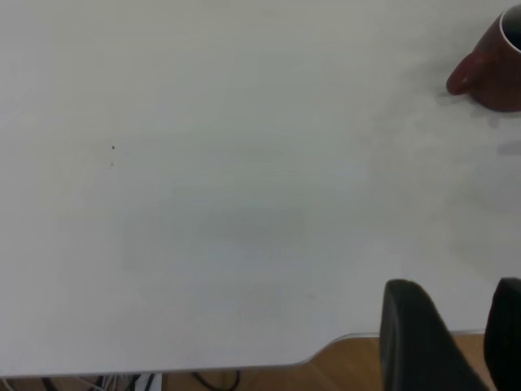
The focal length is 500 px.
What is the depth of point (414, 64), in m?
0.606
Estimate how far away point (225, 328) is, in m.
0.469
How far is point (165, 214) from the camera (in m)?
0.518
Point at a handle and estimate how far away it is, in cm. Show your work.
Pixel: (461, 81)
Edge pixels: (451, 94), (483, 53)
Span in pixels = sqrt((483 - 451)**2 + (94 - 53)**2) = 52 px
Physical span ~ 5.6 cm
Distance from the camera = focal length * physical span / span in pixels = 500 * 5.6 / 52 = 53.8 cm
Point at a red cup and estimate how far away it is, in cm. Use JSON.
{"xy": [487, 75], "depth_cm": 53.7}
